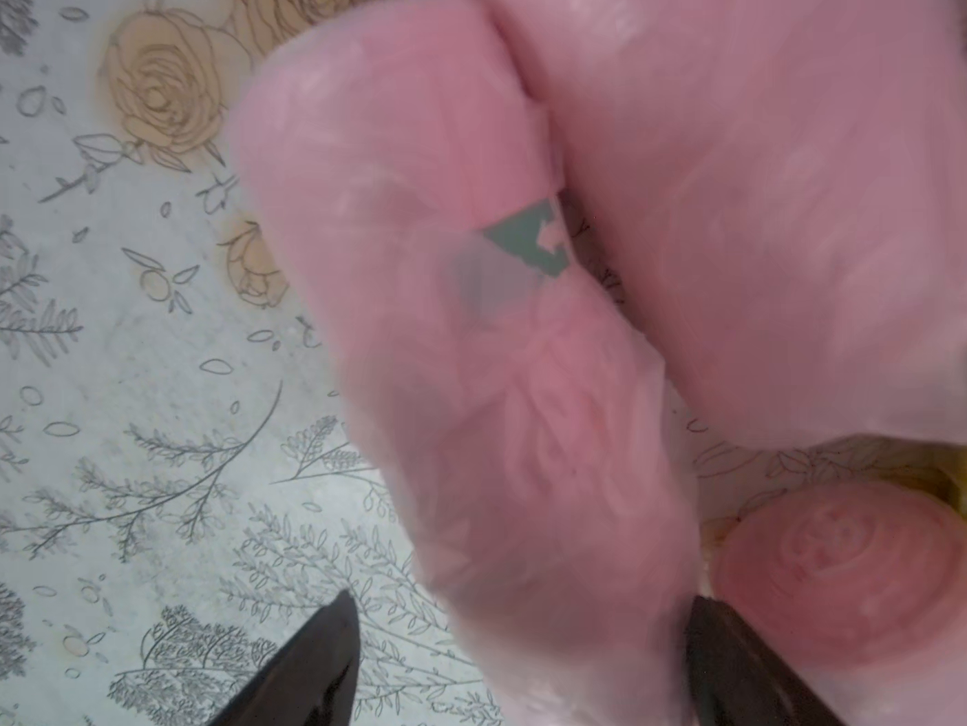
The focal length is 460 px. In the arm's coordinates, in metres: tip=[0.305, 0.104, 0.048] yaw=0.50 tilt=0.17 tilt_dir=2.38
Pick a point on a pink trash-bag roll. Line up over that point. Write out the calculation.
Pink trash-bag roll: at (864, 240)
Spot straight below the gripper: (528, 513)
Gap right in the image ≈ 0.044 m
Gap up in the image ≈ 0.074 m
Image right, in the arm's axes = (cos(yaw), sin(yaw)) = (cos(0.50), sin(0.50)) = (0.878, 0.479)
Image up, in the arm's axes = (-sin(yaw), cos(yaw)) = (-0.479, 0.878)
Move = gap right * image right + gap up * image up = 0.044 * (0.878, 0.479) + 0.074 * (-0.479, 0.878) = (0.003, 0.086) m
Goal = tip + move = (0.305, 0.104) + (0.003, 0.086) = (0.308, 0.190) m
Length of the move = sqrt(0.003^2 + 0.086^2) = 0.086 m
Lined up before the move (within 0.02 m)? 0.086 >= 0.02, so no
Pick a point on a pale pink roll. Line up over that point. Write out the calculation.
Pale pink roll: at (859, 576)
Spot straight below the gripper: (528, 513)
Gap right in the image ≈ 0.065 m
Gap up in the image ≈ 0.016 m (measured in the arm's xy plane; from this camera angle, the point appears below the landing spot)
Image right, in the arm's axes = (cos(yaw), sin(yaw)) = (cos(0.50), sin(0.50)) = (0.878, 0.479)
Image up, in the arm's axes = (-sin(yaw), cos(yaw)) = (-0.479, 0.878)
Move = gap right * image right + gap up * image up = 0.065 * (0.878, 0.479) + 0.016 * (-0.479, 0.878) = (0.049, 0.045) m
Goal = tip + move = (0.305, 0.104) + (0.049, 0.045) = (0.354, 0.149) m
Length of the move = sqrt(0.049^2 + 0.045^2) = 0.067 m
Lined up before the move (within 0.02 m)? 0.067 >= 0.02, so no
